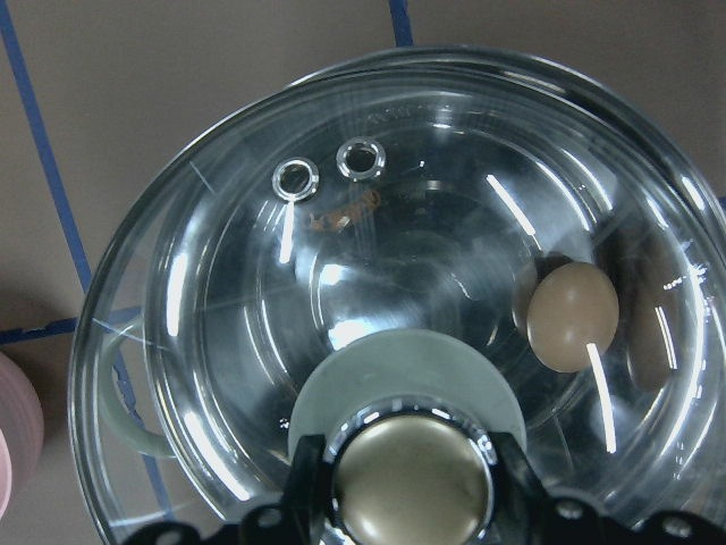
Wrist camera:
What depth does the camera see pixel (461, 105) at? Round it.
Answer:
That's 20 cm.
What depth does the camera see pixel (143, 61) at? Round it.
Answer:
That's 32 cm.
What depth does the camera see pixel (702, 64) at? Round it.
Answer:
That's 29 cm.
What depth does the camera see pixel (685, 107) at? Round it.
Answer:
That's 30 cm.
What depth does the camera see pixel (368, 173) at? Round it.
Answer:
That's 22 cm.
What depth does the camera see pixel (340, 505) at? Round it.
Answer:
That's 13 cm.
